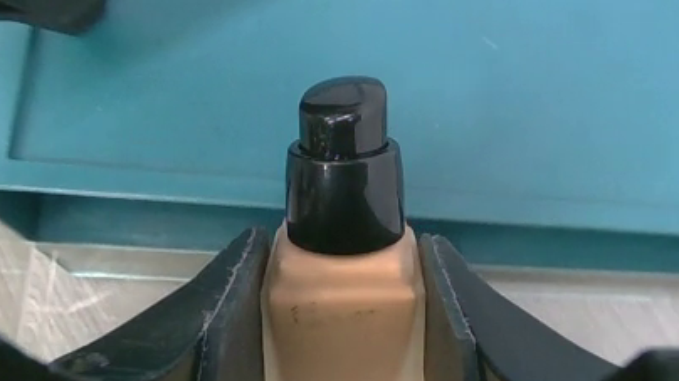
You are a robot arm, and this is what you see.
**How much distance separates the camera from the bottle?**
Around 12.0cm

